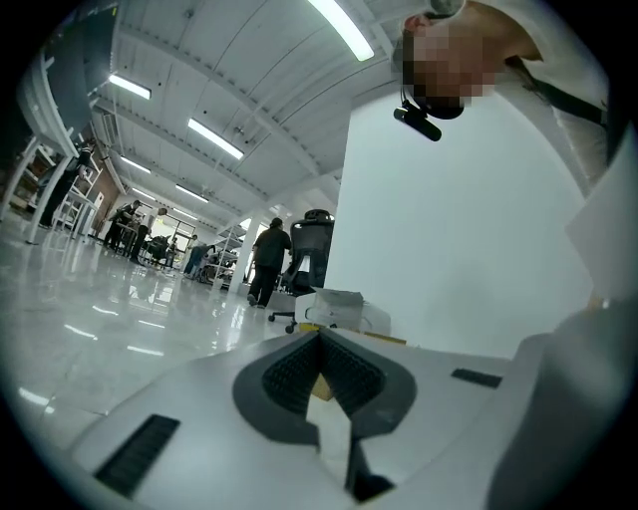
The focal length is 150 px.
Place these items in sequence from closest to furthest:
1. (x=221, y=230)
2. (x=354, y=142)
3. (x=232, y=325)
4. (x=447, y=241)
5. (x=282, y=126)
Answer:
(x=447, y=241)
(x=354, y=142)
(x=232, y=325)
(x=282, y=126)
(x=221, y=230)

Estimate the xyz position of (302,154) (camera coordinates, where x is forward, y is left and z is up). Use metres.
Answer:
(2.612, 0.330, 1.968)

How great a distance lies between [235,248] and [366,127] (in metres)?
4.76

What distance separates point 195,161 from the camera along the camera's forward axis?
292.6 centimetres

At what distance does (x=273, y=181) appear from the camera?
3.63 meters

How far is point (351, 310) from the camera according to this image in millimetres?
637

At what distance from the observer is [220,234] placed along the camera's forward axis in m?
4.78

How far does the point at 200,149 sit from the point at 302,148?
2557 millimetres

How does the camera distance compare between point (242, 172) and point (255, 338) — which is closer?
point (255, 338)

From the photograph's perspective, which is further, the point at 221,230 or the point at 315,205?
the point at 221,230

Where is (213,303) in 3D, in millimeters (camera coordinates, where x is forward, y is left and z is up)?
(1891, 1547, -704)

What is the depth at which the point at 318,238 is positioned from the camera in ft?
4.95

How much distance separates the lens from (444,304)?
454mm

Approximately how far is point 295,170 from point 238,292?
352.8 cm

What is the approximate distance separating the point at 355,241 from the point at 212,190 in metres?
5.35

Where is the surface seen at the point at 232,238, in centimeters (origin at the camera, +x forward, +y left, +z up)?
(405.1, 254.2, 49.6)

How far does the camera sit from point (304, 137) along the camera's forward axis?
2.36m

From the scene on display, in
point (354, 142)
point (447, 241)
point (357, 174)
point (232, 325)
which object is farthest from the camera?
point (232, 325)

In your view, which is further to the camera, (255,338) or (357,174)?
(255,338)

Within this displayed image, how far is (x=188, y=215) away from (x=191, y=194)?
1.61 meters

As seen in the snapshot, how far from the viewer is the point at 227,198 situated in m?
4.49

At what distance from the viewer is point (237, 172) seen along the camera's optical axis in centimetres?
337.8

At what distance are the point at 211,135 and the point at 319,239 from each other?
2.76 m
